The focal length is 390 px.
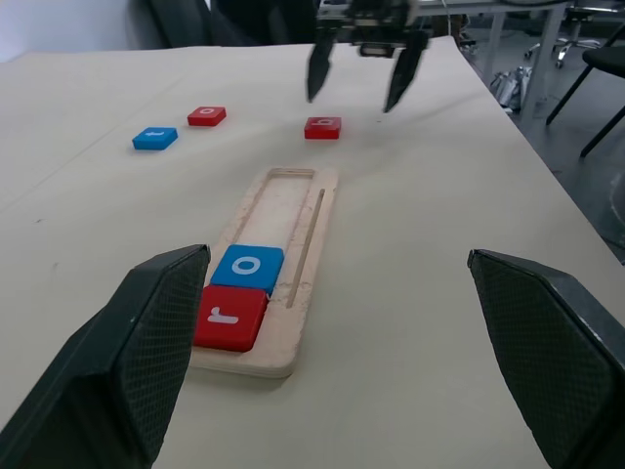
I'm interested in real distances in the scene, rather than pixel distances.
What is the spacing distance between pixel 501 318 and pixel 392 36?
288 millimetres

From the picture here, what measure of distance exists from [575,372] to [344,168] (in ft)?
0.818

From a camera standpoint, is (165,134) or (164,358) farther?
(165,134)

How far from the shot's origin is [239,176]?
11.76 inches

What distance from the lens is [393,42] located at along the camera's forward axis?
1.026 feet

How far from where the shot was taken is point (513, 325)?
82mm

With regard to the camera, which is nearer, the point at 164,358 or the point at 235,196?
the point at 164,358

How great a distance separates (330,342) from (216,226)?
4.47 inches

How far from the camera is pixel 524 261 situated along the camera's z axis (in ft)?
0.279

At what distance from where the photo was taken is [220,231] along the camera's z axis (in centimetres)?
24.2

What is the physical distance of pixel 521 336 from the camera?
79mm

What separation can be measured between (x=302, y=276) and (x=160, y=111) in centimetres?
33.4

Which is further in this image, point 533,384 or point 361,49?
point 361,49

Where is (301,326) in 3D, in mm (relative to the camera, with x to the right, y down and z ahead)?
(-5, 39, 168)

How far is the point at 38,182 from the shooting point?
315mm

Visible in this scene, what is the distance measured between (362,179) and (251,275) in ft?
0.443

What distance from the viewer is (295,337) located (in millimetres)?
163

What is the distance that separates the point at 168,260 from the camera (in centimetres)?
8.3

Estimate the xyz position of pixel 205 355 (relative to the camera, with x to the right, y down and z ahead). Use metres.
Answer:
(-0.043, 0.047, 0.153)

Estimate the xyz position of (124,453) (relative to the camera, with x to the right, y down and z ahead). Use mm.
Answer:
(-31, 36, 62)

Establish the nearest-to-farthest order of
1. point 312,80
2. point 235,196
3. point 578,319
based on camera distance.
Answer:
point 578,319, point 235,196, point 312,80

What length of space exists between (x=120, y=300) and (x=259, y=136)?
313mm

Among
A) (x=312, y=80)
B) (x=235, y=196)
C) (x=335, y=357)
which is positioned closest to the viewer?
(x=335, y=357)
